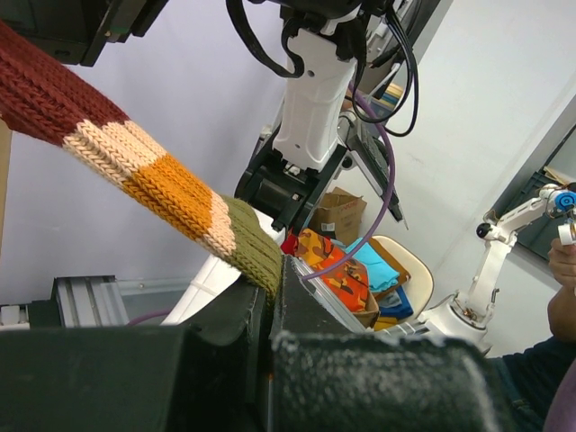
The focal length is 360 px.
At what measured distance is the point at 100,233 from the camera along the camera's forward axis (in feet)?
1.87

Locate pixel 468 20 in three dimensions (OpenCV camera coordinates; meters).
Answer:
(1.037, -1.136, 1.988)

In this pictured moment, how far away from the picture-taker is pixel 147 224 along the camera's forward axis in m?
0.61

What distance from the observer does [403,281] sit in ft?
4.47

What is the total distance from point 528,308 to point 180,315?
210.4cm

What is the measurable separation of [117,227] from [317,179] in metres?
0.36

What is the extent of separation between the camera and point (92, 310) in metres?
0.56

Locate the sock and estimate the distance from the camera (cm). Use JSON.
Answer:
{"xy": [136, 162], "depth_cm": 8.7}

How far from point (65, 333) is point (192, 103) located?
0.54m

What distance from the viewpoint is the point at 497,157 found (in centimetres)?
191.6

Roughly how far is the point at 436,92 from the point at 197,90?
2.00 meters

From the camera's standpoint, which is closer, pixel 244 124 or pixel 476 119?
pixel 244 124

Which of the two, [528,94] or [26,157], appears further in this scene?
[528,94]

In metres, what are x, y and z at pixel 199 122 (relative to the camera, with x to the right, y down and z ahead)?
(-0.136, -0.152, 0.553)

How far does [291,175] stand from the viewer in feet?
1.38

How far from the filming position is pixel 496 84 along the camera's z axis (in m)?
1.90

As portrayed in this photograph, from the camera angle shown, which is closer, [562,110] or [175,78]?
[175,78]

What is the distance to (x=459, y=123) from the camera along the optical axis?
2044 mm
